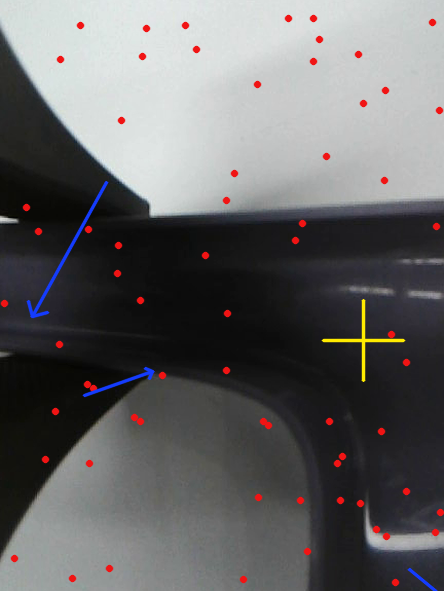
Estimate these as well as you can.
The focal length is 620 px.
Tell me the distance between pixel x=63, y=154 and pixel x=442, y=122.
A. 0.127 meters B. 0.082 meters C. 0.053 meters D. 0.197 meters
B. 0.082 meters
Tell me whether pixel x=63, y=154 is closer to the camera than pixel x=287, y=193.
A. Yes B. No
A. Yes
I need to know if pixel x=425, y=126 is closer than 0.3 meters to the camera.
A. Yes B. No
A. Yes
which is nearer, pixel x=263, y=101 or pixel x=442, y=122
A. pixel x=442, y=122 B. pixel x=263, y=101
A. pixel x=442, y=122
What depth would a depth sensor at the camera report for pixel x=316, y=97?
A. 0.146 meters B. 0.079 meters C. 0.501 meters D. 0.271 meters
A. 0.146 meters
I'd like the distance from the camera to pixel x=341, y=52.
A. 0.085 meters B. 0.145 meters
B. 0.145 meters
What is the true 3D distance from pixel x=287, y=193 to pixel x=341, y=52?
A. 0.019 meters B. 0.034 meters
B. 0.034 meters
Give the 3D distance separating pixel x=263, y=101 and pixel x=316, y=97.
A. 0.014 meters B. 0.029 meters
A. 0.014 meters
